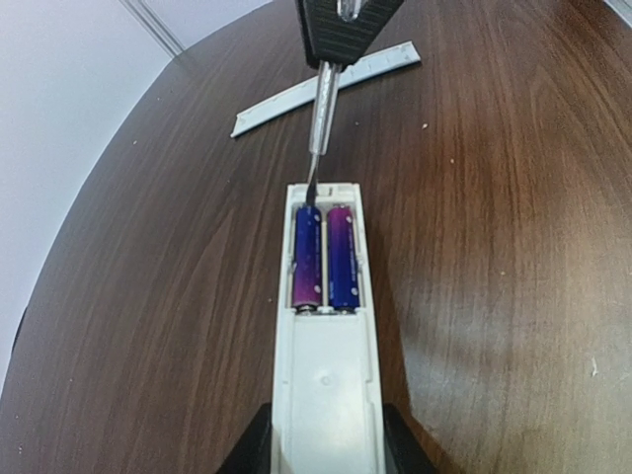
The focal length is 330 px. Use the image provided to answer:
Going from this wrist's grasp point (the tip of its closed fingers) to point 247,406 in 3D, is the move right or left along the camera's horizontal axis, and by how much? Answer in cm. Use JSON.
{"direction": "left", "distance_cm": 3.4}

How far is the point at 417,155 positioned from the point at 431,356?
9.4 centimetres

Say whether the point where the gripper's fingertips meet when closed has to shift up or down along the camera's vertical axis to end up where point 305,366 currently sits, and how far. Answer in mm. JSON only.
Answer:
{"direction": "up", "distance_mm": 20}

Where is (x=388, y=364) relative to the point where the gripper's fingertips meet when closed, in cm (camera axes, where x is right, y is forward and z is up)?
(2.2, 1.8, 1.1)

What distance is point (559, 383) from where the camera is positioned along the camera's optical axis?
0.081 metres

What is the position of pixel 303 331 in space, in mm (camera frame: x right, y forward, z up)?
(-6, 93, -24)

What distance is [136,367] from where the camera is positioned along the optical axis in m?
0.173

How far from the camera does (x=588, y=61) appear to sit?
0.128 m

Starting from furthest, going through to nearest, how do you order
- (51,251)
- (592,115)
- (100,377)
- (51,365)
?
(51,251) → (51,365) → (100,377) → (592,115)

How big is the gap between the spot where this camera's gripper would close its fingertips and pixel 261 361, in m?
0.052

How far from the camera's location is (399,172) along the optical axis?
0.498 feet

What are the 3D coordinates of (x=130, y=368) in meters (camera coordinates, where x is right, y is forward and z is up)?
(-0.121, 0.175, -0.076)

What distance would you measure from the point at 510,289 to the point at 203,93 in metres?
0.376

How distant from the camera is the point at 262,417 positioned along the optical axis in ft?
0.269

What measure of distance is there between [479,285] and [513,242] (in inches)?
0.85

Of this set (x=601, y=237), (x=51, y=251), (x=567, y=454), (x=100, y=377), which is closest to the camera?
(x=567, y=454)

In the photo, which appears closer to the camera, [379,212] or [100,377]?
[379,212]

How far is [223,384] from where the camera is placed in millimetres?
139

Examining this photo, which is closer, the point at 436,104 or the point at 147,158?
the point at 436,104

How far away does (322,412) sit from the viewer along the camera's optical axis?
78 millimetres

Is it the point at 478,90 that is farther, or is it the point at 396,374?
the point at 478,90

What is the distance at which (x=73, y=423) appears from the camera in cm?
18.0

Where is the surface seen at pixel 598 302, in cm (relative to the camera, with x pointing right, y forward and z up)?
(9.2, 8.5, -1.9)

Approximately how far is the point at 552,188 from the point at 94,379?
0.973 feet

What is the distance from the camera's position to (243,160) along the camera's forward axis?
221 millimetres

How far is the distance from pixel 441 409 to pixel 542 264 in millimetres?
61
